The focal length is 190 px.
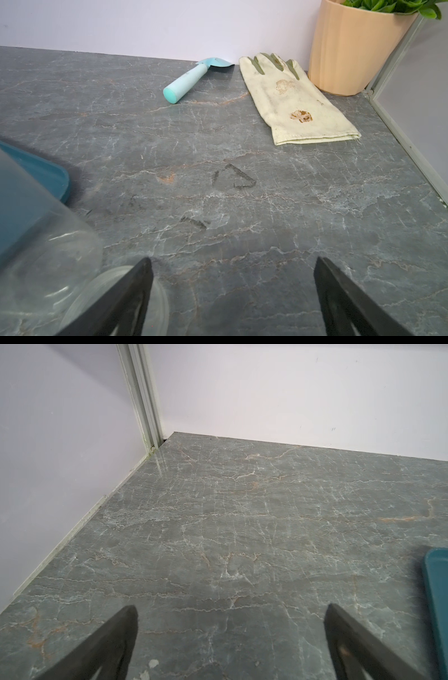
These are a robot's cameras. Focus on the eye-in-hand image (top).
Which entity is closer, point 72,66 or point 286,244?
point 286,244

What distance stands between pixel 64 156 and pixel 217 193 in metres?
0.19

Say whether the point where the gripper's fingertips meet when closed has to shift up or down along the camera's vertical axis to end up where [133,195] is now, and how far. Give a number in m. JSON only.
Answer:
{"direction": "up", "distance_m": 0.022}

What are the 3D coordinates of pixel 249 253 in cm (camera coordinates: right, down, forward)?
(2.3, 7.1, 16.8)

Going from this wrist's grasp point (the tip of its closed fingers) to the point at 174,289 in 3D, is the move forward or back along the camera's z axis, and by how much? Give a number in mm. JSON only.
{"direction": "forward", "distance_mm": 55}

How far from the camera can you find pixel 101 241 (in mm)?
173

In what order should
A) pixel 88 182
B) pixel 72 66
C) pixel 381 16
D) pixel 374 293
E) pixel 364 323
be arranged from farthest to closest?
pixel 72 66
pixel 381 16
pixel 88 182
pixel 374 293
pixel 364 323

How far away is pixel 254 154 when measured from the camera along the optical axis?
9.54 inches

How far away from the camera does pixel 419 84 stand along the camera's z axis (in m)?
0.29

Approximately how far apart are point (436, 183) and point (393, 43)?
0.655 ft

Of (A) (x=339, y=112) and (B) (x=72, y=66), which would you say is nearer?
(A) (x=339, y=112)

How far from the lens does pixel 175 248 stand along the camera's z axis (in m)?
0.17

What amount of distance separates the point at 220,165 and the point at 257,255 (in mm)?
105

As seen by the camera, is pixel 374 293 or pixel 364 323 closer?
pixel 364 323

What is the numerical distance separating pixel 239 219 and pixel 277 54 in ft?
1.12

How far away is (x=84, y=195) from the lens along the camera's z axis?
203 mm

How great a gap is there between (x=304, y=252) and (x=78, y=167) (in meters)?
0.26

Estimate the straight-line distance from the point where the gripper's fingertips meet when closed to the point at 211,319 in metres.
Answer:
0.07

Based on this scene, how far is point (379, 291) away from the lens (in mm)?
149

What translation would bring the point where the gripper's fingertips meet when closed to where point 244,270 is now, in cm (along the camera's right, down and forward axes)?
(1.2, 3.1, 6.3)

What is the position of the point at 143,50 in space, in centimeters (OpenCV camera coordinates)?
(-17.1, -23.4, 40.3)

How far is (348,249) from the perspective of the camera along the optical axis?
0.17 metres

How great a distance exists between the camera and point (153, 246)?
0.562 ft

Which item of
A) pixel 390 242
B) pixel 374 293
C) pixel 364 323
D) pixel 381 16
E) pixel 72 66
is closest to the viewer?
pixel 364 323

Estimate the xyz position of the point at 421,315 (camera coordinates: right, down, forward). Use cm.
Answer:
(15.2, 10.6, 13.9)

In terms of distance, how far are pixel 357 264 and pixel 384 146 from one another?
0.18m

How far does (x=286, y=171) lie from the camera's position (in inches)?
8.94
